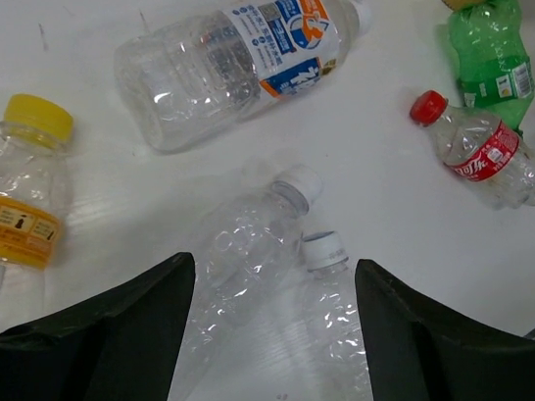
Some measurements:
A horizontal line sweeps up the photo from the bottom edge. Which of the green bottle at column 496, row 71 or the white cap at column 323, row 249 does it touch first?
the white cap

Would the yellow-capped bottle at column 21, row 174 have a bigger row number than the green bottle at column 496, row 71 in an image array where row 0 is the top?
yes

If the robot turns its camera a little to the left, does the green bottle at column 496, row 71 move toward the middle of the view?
no

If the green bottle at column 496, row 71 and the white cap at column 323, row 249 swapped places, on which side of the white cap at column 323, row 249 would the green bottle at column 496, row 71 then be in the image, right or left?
left

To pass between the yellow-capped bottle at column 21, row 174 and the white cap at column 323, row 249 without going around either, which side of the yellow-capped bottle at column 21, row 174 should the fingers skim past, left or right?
right

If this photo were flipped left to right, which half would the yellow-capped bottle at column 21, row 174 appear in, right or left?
right

